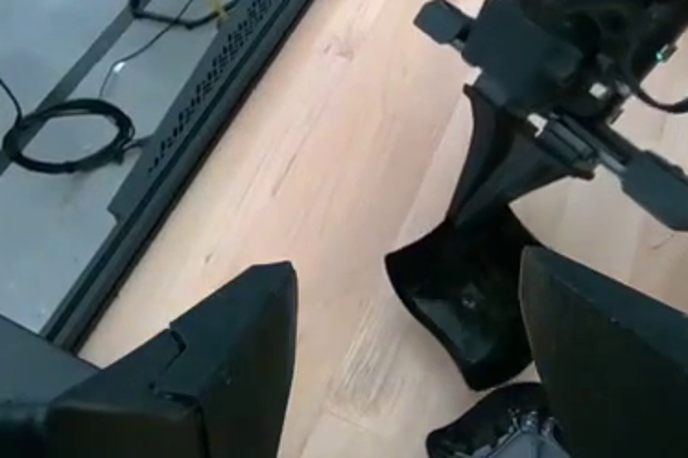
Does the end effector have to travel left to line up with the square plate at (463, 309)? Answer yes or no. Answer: no
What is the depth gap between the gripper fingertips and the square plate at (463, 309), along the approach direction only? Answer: Something like 20 cm.
